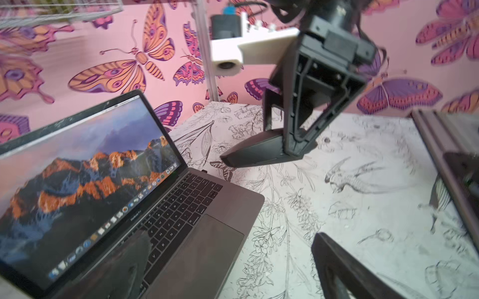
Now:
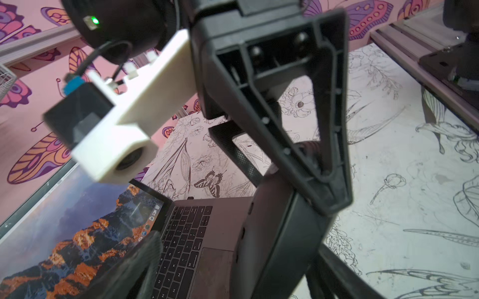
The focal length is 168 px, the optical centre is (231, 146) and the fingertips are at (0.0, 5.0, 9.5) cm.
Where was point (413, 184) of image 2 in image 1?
[398, 244]
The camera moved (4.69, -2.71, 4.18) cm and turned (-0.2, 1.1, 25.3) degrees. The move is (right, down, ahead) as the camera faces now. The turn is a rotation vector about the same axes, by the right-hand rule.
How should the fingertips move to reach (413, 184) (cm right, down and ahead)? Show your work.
Match in image 1: (398, 244)
Lens distortion: small, but non-square pixels can throw off triangulation
Depth ≈ 21.1 cm
Right of the camera ≈ 22.8 cm
Down from the camera ≈ 4.5 cm
From the fingertips = (right, down, depth) - fingertips = (22.8, 4.5, 21.1) - (0.0, 5.0, 9.5) = (22.8, -0.5, 11.6) cm
If I closed now, would that point be between the fingertips? no
